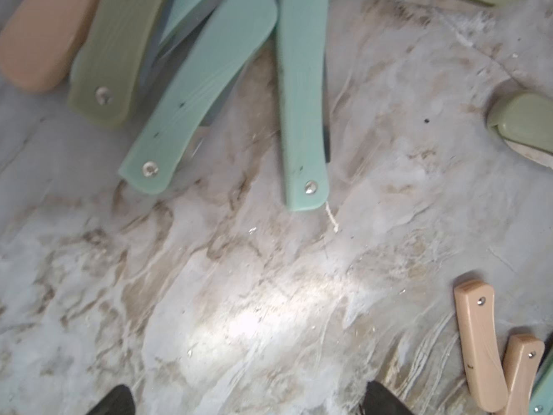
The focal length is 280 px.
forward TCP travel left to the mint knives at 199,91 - 73 mm
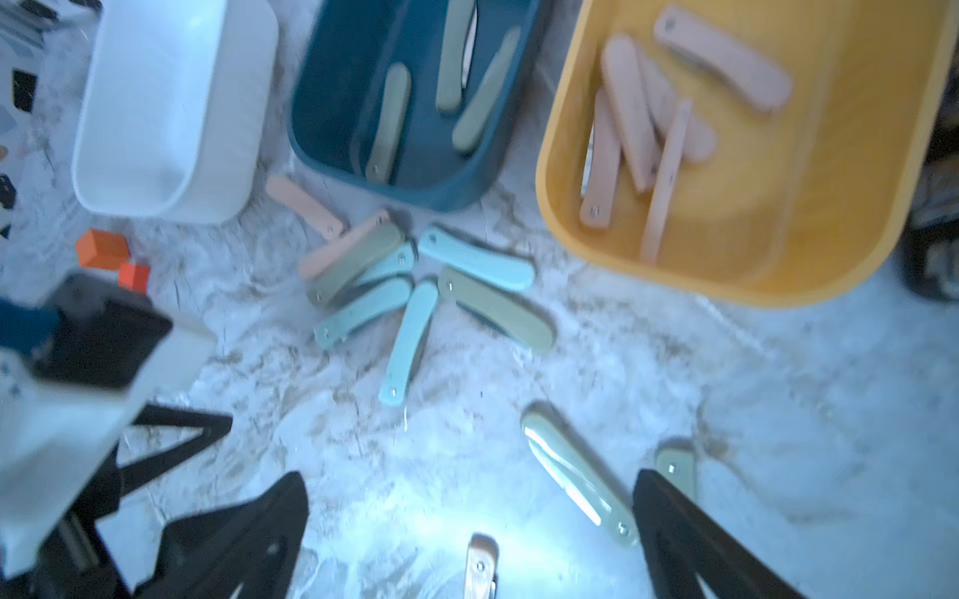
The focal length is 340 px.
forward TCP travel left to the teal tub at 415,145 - 249 mm
